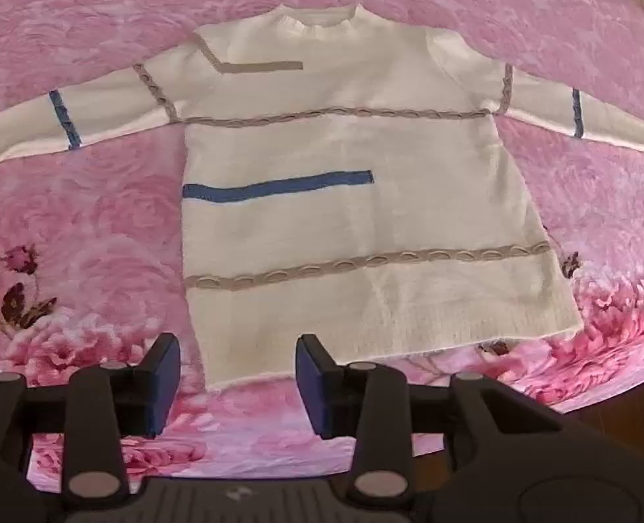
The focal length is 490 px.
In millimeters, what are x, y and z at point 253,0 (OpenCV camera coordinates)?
(-104, -446, 740)

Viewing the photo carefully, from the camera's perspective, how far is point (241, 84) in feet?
2.056

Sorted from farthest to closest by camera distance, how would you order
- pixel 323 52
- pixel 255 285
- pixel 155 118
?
pixel 323 52
pixel 155 118
pixel 255 285

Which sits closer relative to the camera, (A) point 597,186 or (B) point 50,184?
(B) point 50,184

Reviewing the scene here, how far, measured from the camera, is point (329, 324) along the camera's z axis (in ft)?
1.543

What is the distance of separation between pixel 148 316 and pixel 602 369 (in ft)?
1.877

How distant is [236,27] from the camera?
0.688m

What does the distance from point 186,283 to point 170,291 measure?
19 mm

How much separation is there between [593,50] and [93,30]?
0.955m

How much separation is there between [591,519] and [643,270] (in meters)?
0.644

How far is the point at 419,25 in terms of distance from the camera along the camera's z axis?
764 millimetres

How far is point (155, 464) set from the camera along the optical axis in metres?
0.437

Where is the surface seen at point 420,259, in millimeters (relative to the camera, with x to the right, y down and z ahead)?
(106, -2, 515)

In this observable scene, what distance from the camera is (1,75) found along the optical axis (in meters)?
0.600

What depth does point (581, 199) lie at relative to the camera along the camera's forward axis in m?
0.605

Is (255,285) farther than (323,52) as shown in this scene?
No

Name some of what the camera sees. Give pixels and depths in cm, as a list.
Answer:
- cream sweater [353,202]: 54.3 cm

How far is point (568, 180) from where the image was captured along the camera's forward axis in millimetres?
620
